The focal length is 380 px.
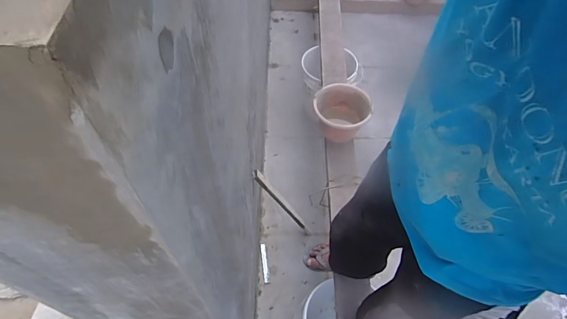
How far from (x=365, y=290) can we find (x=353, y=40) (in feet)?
5.493

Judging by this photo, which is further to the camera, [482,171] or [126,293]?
[126,293]

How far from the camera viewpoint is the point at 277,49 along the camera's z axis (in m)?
2.322

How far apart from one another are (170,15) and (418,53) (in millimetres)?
2345

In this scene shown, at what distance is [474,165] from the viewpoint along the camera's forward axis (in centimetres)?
31.6

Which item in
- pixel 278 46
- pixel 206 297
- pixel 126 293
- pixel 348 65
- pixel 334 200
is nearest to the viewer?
pixel 126 293

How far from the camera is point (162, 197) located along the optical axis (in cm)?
30.8

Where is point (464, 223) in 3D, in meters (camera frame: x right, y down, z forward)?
(0.190, 0.067, 0.381)

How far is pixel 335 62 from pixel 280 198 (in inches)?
29.75

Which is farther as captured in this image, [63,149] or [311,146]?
[311,146]

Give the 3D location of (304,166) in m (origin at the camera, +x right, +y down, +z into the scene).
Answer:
(0.108, 0.038, 1.926)

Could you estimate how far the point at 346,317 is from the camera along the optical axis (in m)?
1.175

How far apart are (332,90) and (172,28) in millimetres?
1230

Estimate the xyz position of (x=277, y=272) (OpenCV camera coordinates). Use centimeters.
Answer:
(-2.3, 48.6, 159.1)

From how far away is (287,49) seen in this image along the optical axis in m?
2.316

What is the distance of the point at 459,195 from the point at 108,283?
1.264 ft

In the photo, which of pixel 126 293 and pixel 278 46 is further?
pixel 278 46

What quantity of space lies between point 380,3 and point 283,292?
6.200 ft

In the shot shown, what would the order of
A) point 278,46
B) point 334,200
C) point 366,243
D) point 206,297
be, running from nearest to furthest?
point 206,297 → point 366,243 → point 334,200 → point 278,46

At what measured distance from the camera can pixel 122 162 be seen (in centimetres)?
23.2

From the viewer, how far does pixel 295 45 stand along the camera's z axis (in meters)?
2.329

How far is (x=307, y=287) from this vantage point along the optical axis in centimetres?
155.0

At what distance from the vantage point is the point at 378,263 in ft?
3.503
